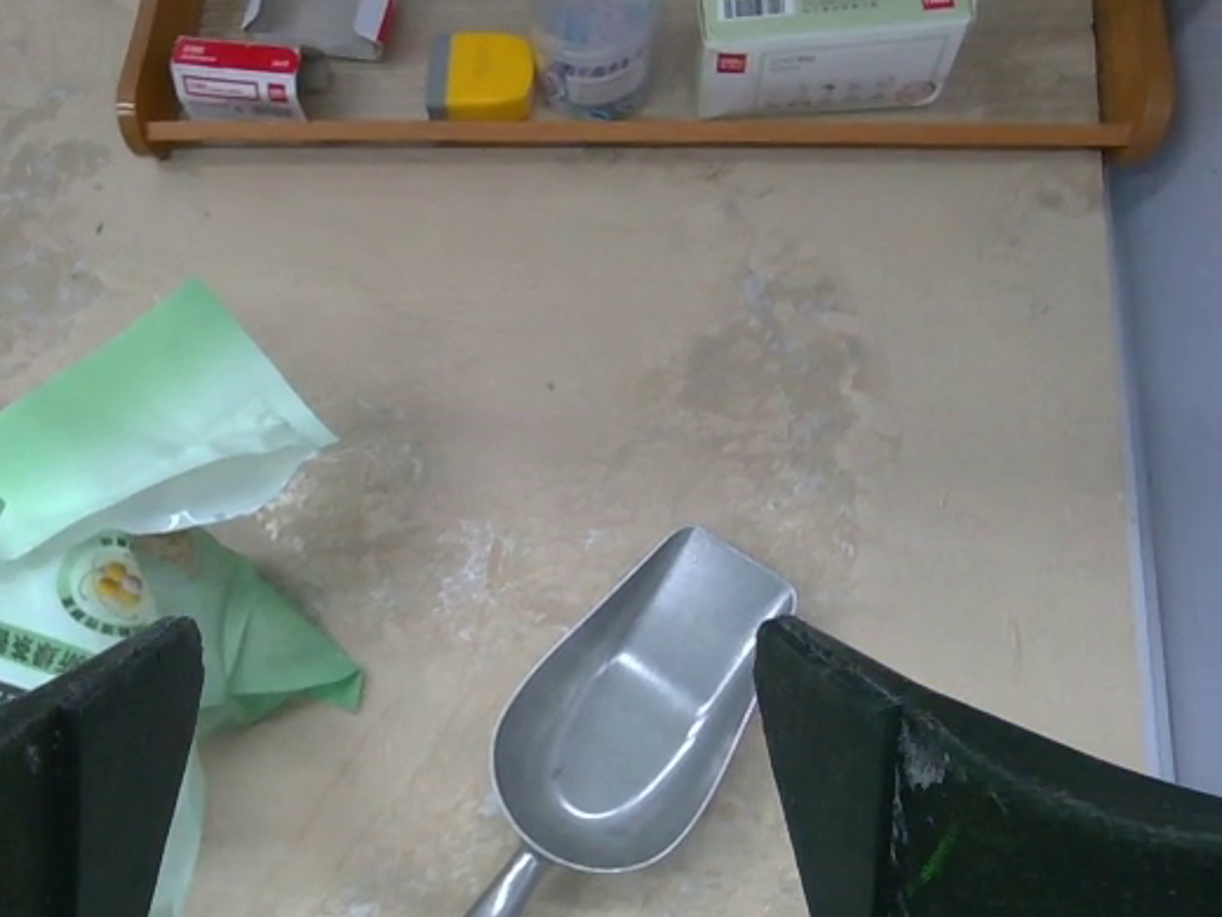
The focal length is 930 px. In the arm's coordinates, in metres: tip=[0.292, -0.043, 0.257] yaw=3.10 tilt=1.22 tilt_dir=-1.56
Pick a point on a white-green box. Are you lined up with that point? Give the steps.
White-green box: at (833, 31)
Going straight down, the gripper lands at: (576, 760)
Gap right in the image ≈ 0.127 m
Gap up in the image ≈ 0.301 m
Image right, in the arm's axes = (cos(yaw), sin(yaw)) = (cos(3.10), sin(3.10)) = (-0.999, 0.042)
Image up, in the arm's axes = (-sin(yaw), cos(yaw)) = (-0.042, -0.999)
Move = gap right × image right + gap up × image up = 0.127 × (-0.999, 0.042) + 0.301 × (-0.042, -0.999) = (-0.140, -0.295) m
New position = tip + move = (0.292, -0.043) + (-0.140, -0.295) = (0.152, -0.338) m
Length of the move = √((-0.140)² + (-0.295)²) = 0.327 m
Lined up (within 0.02 m)? 0.327 ≥ 0.02, so no
